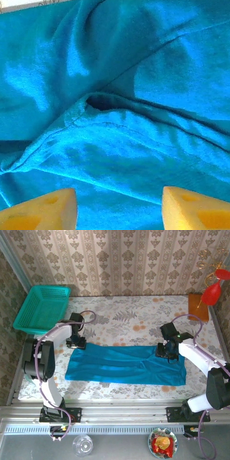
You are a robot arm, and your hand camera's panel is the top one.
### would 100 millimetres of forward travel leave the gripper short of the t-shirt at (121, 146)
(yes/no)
no

